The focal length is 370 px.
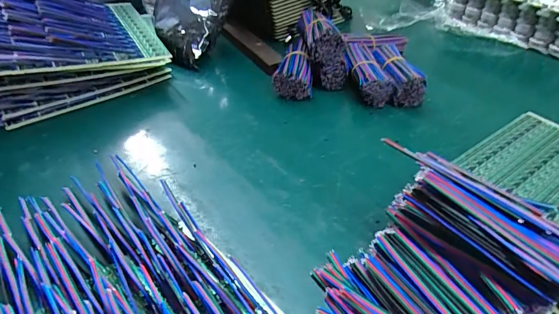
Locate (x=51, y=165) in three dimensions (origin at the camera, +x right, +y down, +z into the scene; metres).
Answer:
(-0.214, 0.008, 0.346)

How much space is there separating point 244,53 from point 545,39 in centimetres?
45.7

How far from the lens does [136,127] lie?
41.8 centimetres

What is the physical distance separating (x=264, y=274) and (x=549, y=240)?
18.2 centimetres

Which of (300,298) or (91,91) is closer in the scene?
(300,298)

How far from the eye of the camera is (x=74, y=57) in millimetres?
404

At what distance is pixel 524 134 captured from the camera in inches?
13.95

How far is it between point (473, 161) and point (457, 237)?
0.390 feet

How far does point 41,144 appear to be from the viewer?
0.374 m

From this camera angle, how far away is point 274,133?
400 millimetres

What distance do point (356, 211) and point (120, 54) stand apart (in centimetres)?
32.2

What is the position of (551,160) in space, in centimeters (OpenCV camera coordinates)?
(23.7, 0.3, 32.3)

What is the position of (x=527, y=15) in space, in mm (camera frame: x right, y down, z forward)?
(384, -219, 572)

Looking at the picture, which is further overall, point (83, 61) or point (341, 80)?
point (341, 80)

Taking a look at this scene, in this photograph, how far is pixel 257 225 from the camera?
0.304m

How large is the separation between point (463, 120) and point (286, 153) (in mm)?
213

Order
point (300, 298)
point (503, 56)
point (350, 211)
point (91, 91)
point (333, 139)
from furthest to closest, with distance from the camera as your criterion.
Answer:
point (503, 56) > point (91, 91) > point (333, 139) > point (350, 211) > point (300, 298)

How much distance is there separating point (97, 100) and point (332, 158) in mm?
291

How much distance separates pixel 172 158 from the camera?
14.50 inches

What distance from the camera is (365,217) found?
1.003 ft

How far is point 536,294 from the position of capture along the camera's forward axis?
0.201 m

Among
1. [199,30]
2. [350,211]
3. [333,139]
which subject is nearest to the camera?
[350,211]

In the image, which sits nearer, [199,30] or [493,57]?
[199,30]
